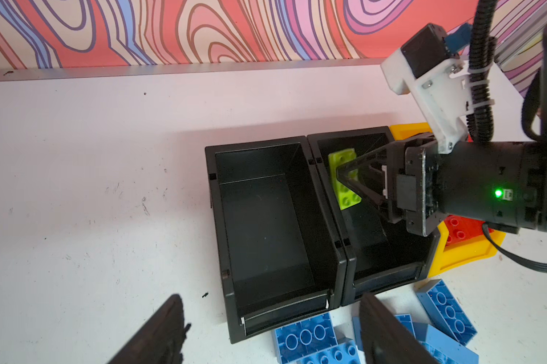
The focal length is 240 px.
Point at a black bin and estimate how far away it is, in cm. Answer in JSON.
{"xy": [283, 263], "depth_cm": 30.3}
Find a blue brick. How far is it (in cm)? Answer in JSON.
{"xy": [442, 308], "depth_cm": 30.1}
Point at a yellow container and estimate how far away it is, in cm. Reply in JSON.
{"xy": [452, 255], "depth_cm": 31.0}
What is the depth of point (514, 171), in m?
0.163
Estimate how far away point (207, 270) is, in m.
0.287
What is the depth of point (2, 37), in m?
0.332
